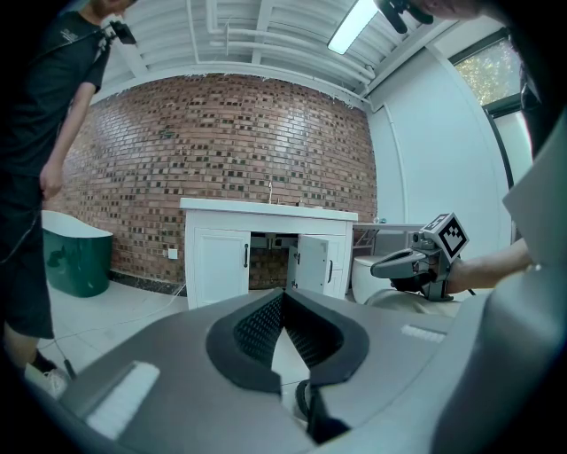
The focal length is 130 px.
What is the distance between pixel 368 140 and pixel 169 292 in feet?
9.813

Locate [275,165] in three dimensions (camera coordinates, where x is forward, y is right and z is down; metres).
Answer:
(1.195, -0.076, -0.567)

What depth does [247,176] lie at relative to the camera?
112.8 centimetres

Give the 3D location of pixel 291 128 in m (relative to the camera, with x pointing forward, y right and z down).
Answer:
(1.232, 0.074, -1.031)

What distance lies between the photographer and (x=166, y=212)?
946 mm

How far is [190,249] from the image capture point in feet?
1.982

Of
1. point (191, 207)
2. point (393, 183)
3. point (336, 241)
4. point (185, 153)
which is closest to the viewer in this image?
point (191, 207)

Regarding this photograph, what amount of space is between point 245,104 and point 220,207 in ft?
4.259

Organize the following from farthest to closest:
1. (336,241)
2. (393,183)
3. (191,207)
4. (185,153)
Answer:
1. (393,183)
2. (185,153)
3. (336,241)
4. (191,207)

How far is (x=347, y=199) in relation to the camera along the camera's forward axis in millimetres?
1418

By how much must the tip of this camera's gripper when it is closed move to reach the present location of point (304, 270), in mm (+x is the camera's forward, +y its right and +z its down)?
(548, 95, 174)

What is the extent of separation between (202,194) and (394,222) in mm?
2033

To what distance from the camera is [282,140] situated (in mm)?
1208

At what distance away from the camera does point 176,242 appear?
0.978 metres

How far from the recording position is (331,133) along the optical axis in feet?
4.487

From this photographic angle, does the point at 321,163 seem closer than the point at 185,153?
No

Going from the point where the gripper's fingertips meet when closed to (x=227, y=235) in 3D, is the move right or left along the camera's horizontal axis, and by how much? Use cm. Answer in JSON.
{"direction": "left", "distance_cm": 29.9}

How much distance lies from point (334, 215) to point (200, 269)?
2.646 feet

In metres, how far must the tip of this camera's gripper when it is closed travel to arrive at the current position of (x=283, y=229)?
0.618

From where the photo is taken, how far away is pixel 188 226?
599mm

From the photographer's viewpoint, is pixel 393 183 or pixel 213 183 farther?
pixel 393 183

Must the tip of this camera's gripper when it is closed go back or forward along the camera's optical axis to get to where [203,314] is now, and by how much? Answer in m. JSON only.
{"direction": "back", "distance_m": 0.050}

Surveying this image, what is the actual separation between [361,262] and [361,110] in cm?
225.5

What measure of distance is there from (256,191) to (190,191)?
1.925 ft

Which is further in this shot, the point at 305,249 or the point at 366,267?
the point at 366,267

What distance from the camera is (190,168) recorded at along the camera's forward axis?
993 millimetres

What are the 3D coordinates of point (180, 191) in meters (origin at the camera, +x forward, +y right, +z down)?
(0.975, -0.902, -0.300)
